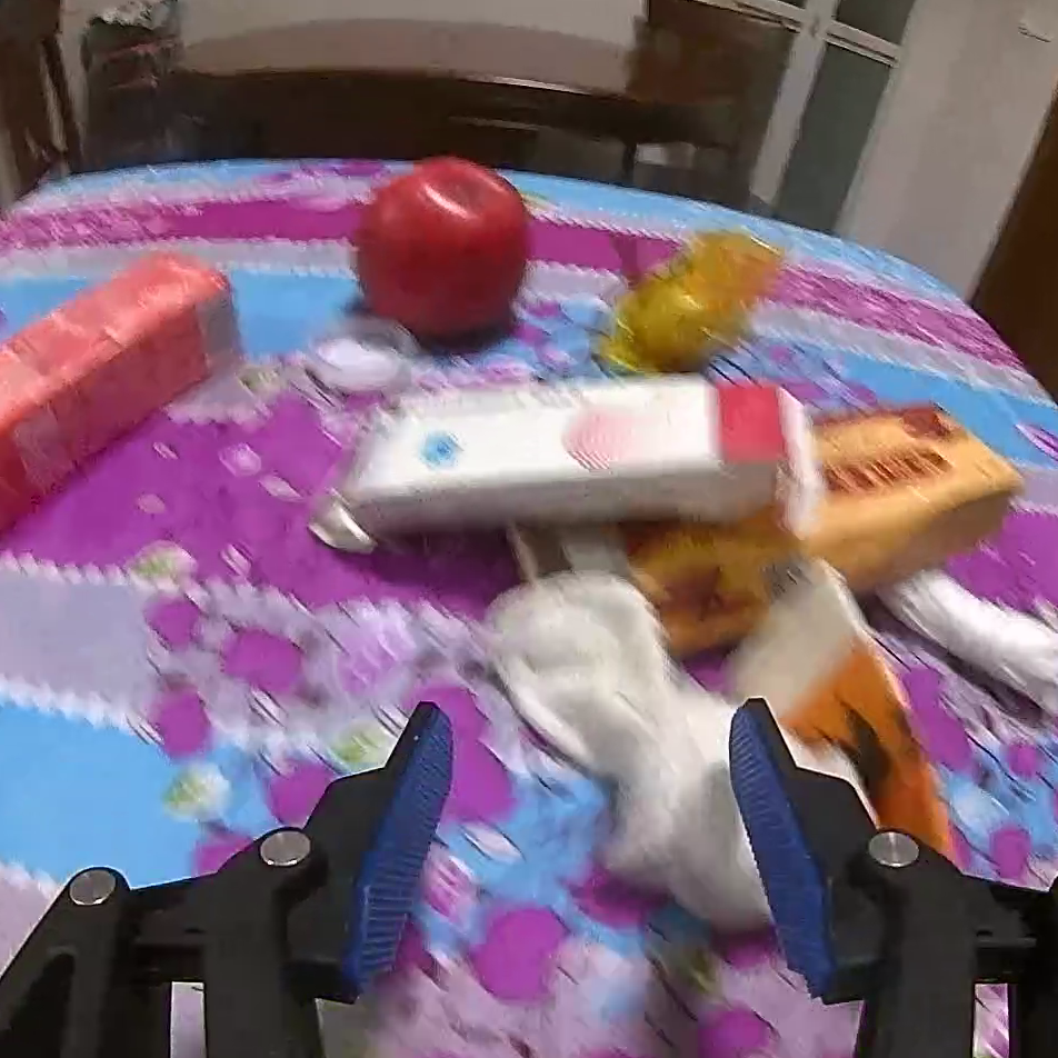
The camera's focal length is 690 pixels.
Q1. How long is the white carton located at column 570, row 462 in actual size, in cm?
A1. 13 cm or so.

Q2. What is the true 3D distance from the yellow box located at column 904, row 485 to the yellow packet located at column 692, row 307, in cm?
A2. I'd say 13 cm.

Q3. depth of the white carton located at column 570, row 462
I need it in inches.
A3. That's 7 in.

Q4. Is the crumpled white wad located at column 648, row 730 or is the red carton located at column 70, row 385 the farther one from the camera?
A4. Farther: the red carton

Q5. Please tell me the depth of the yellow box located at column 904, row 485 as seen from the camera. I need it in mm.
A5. Estimated at 191 mm.

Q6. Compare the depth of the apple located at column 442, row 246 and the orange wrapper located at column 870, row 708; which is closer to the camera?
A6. The orange wrapper is closest.

